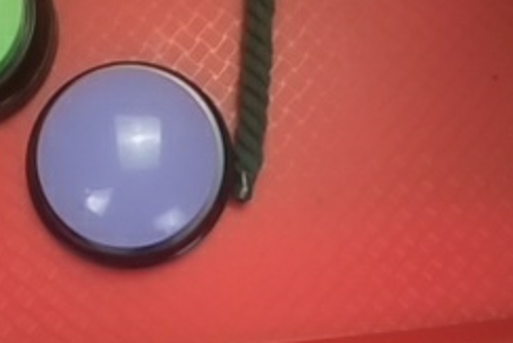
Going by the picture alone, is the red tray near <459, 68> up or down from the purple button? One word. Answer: Up
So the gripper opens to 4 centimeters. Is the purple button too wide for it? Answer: Yes
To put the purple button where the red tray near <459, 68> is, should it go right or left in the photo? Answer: Right
